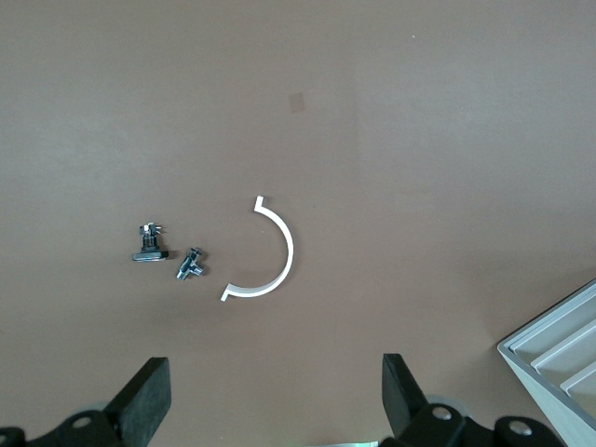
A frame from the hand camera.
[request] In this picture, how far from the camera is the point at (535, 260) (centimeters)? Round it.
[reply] ~63 centimeters
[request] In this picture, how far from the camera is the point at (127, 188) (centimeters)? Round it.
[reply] ~61 centimeters
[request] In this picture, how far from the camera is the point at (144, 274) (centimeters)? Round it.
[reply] ~64 centimeters
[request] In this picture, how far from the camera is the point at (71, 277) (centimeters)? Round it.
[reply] ~64 centimeters
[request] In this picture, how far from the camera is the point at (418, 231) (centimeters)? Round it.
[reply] ~63 centimeters
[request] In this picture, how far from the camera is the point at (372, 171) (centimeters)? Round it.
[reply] ~61 centimeters
